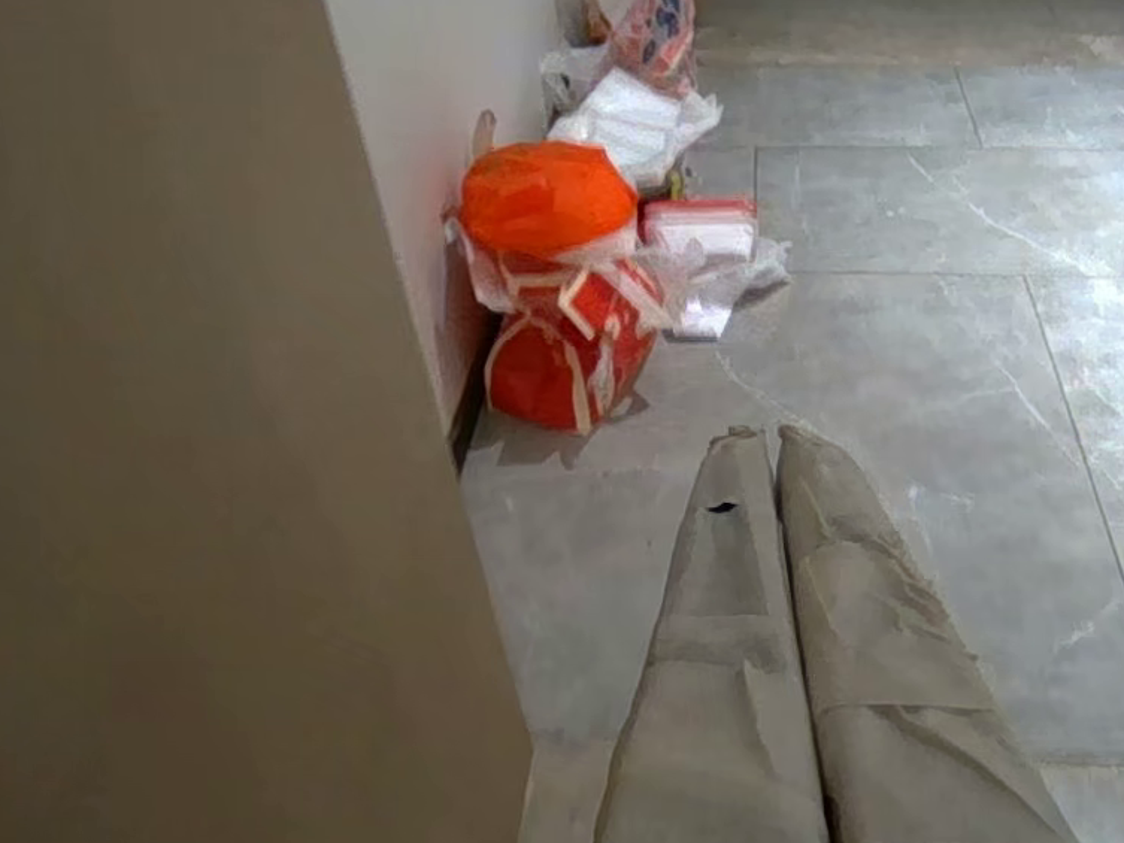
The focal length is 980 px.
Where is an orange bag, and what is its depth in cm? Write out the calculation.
Location: (548, 199)
Endpoints: (461, 200), (636, 200)
Span in pixels = 636 - 461 = 175 px
Physical span ≈ 19.9 cm
Depth = focal length · physical span / span in pixels = 980 · 19.9 / 175 = 111.4 cm
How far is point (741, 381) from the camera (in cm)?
130.8
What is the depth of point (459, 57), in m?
1.199
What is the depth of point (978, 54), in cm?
205.2
